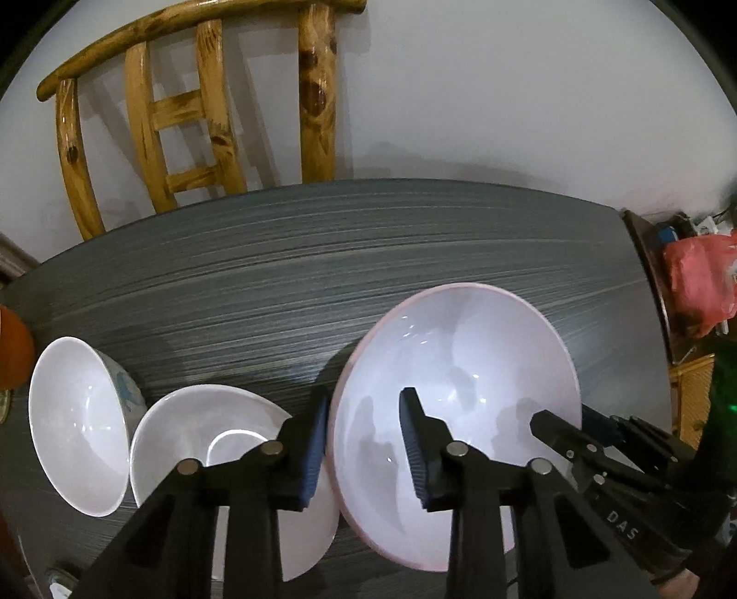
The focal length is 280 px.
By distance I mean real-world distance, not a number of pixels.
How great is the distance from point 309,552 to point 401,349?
0.405ft

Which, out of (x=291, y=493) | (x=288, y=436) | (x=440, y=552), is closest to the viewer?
(x=291, y=493)

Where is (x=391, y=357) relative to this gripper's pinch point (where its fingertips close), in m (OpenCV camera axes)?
(0.015, -0.013, 0.019)

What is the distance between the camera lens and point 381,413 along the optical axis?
0.508ft

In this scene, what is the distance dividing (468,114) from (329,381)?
43.8 cm

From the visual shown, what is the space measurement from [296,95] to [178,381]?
1.204ft

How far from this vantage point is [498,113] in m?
0.331

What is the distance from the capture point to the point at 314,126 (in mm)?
241

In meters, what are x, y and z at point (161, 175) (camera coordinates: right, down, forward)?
(-0.258, -0.181, 0.259)

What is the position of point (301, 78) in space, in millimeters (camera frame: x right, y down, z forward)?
(-62, -241, 203)

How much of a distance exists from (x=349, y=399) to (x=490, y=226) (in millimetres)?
236

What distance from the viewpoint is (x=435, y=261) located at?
9.25 inches

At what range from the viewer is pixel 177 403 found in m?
0.114

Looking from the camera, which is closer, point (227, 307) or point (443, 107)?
point (227, 307)

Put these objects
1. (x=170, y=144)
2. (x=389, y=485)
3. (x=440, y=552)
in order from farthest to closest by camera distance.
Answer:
(x=170, y=144), (x=389, y=485), (x=440, y=552)

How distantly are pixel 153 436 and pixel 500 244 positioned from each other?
12.61 inches

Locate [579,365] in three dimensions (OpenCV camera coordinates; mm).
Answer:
(235, 52, 240)

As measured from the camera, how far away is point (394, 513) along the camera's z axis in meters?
0.127

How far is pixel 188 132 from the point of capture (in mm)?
293

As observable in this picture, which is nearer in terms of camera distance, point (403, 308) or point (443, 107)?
point (403, 308)

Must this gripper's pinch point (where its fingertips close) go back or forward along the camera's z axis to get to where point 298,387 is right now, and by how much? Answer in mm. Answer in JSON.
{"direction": "forward", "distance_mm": 56}

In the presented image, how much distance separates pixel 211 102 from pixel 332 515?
37.0 centimetres

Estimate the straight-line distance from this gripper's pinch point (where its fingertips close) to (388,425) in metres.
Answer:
0.043

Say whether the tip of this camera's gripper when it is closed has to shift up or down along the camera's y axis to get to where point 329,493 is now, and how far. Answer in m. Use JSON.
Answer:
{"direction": "down", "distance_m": 0.050}

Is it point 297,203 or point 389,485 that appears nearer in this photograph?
point 389,485

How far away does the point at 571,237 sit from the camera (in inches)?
11.56

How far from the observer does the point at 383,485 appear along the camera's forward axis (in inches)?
5.39
